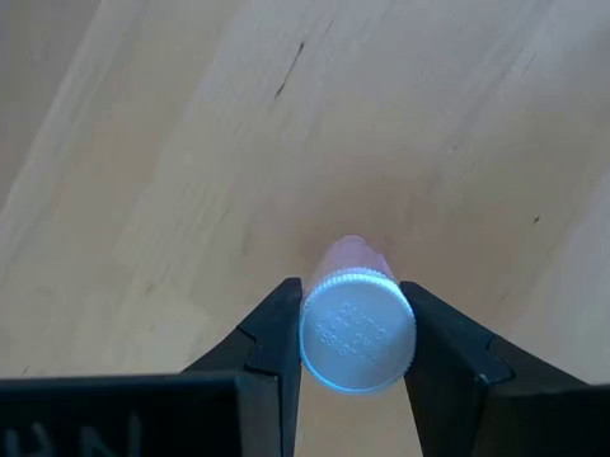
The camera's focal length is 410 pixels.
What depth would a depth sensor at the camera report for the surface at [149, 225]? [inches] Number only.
6.3
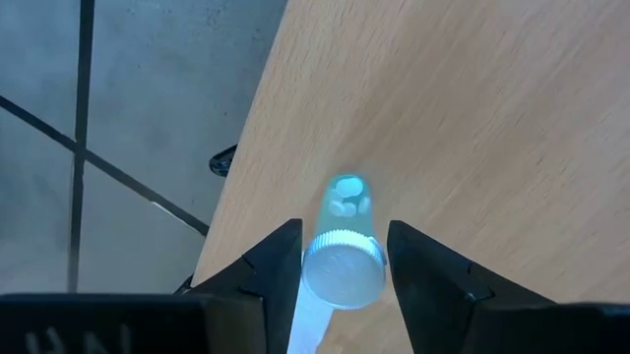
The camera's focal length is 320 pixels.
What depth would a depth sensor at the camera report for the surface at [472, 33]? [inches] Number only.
4.6
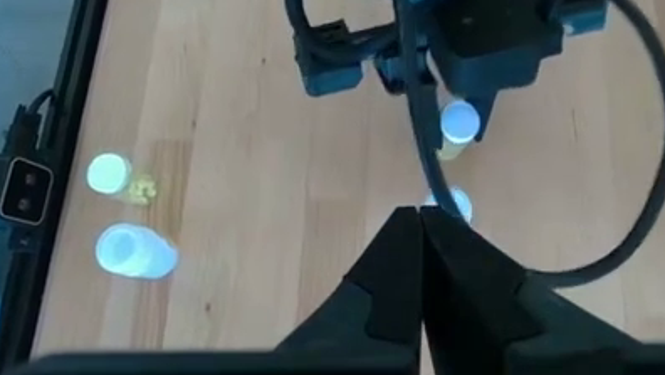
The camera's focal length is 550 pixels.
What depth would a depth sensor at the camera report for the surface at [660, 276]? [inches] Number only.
15.1
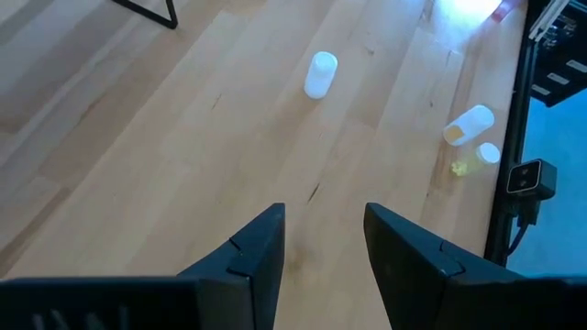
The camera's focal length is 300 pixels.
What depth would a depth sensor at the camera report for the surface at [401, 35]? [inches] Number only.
19.4
